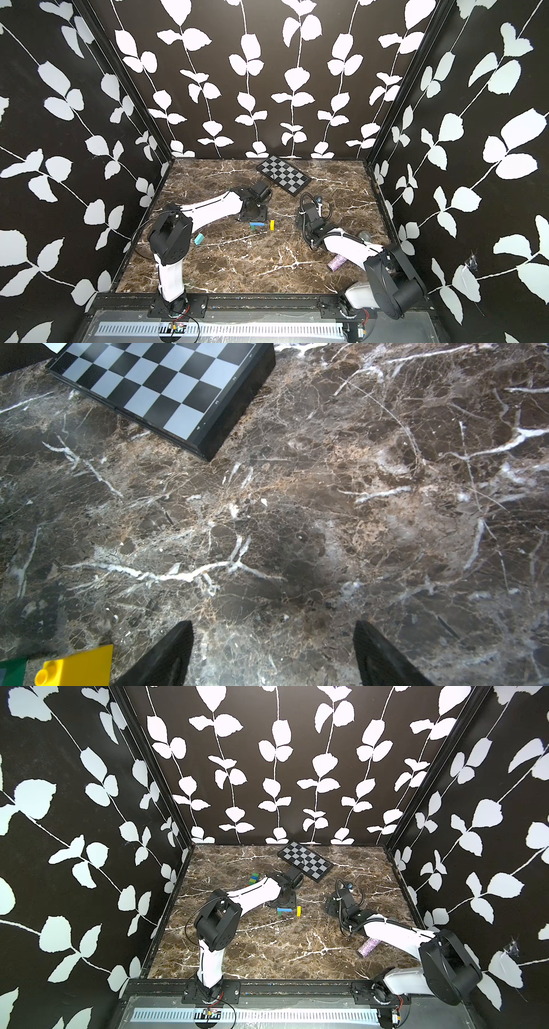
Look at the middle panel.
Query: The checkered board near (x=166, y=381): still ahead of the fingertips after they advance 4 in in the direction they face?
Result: Yes.
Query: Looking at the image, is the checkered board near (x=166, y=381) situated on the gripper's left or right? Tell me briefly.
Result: Horizontally, the checkered board near (x=166, y=381) is offset from the gripper to the left.
